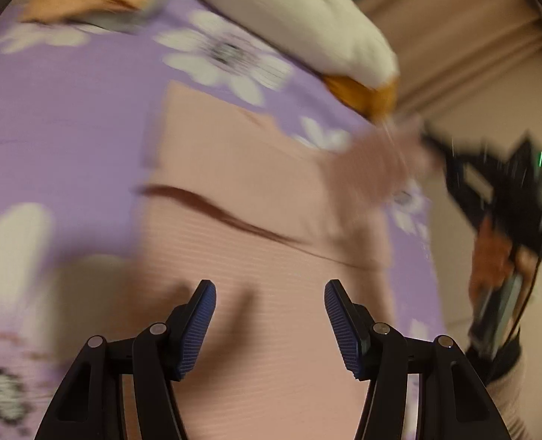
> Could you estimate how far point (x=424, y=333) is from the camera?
44.2 cm
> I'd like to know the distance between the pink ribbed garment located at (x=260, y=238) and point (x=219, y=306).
8.0 cm
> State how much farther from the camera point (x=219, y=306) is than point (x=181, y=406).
5.7 cm
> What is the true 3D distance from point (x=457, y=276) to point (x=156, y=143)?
124.8 cm
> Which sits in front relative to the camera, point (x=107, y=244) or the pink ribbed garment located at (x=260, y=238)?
Point (x=107, y=244)
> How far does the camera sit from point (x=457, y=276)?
82.6 cm
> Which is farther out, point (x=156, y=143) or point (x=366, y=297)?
Point (x=366, y=297)
